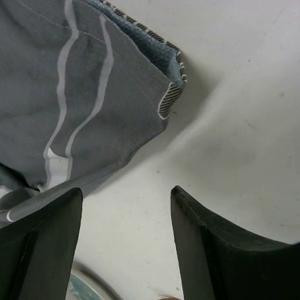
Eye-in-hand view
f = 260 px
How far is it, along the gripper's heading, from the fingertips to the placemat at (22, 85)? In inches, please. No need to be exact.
About 5 inches along the axis.

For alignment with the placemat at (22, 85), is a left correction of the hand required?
Yes

